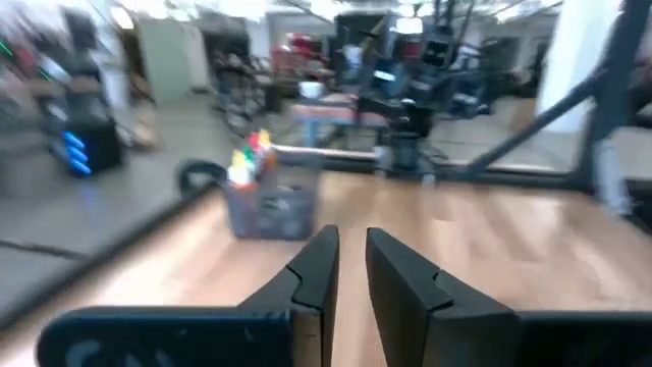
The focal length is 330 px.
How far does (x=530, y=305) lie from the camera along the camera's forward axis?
1.160 ft

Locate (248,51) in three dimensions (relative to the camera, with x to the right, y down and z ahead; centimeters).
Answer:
(-114.3, -193.1, 470.0)

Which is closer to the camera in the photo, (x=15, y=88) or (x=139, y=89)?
(x=15, y=88)

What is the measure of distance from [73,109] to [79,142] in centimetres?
67.8

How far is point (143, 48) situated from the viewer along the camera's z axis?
4.517 meters

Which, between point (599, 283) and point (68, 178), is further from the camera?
point (68, 178)

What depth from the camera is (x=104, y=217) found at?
2.346 metres

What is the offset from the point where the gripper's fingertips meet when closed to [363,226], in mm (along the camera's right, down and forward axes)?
(45, 45, 413)

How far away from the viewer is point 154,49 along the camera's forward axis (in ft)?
15.095

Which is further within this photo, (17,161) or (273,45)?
(273,45)

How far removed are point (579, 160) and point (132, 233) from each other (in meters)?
0.833

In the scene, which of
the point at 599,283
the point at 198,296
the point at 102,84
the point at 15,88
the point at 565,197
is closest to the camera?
the point at 198,296

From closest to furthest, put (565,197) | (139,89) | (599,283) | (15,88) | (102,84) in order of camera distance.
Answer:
(599,283) < (565,197) < (15,88) < (102,84) < (139,89)

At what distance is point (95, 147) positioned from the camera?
3052mm

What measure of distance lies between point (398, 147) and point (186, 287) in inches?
20.48

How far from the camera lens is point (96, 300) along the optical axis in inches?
13.65

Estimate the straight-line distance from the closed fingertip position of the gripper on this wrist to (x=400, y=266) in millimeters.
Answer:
34

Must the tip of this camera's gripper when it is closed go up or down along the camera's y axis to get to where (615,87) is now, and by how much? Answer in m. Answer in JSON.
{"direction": "up", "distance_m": 0.205}

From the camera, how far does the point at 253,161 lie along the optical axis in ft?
1.639

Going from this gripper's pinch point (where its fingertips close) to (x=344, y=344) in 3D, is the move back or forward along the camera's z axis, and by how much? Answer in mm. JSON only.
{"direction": "forward", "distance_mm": 192}

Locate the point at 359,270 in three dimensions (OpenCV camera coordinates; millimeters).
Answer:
(39, 105, 412)

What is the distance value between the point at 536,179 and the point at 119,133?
3684 mm

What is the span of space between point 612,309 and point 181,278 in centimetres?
47.9

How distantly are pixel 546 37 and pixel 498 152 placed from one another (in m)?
3.370

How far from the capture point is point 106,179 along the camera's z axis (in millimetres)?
3048

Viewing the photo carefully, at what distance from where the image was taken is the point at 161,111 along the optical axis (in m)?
4.815

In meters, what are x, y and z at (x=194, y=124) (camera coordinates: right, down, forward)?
(-2.094, -0.964, 5.142)
